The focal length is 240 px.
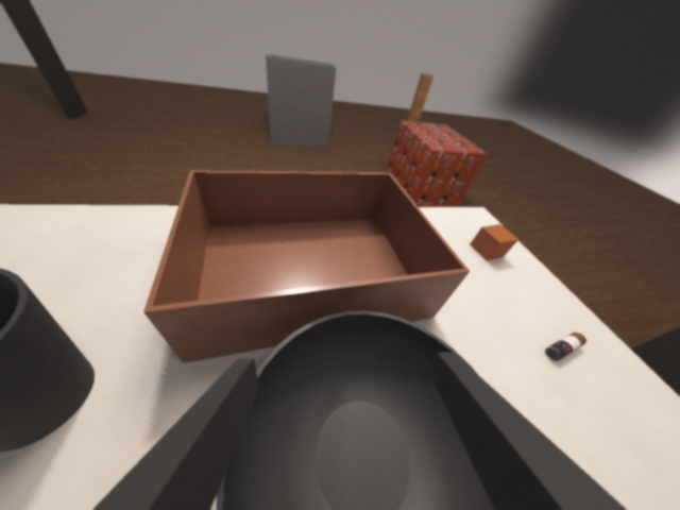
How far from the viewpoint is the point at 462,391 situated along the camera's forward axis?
8.7 cm

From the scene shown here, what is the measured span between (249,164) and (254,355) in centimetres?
214.1

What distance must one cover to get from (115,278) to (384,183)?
331mm

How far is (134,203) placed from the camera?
58.78 inches

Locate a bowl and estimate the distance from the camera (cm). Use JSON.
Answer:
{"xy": [352, 424], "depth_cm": 18.5}

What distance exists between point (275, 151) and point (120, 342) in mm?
2382

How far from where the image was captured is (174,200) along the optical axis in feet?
5.151

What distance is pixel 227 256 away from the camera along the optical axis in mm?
286

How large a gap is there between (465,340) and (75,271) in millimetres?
409

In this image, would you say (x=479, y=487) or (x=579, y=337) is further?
(x=579, y=337)

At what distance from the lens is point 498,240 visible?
33.1cm

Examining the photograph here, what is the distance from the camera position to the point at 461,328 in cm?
26.5

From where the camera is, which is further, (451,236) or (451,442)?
(451,236)

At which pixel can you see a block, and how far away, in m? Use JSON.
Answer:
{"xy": [493, 241], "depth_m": 0.337}

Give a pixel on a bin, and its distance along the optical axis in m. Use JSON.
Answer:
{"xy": [292, 251], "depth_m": 0.308}

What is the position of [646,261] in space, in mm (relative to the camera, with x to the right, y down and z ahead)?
(2331, 53, 1842)

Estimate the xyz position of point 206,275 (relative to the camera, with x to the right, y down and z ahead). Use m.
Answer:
(-0.145, 0.023, 0.263)

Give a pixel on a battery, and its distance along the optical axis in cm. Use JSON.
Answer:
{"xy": [565, 346], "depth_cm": 25.0}

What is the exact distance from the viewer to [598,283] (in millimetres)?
1580

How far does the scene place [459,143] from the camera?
1.603 m

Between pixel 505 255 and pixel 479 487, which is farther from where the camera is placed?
pixel 505 255
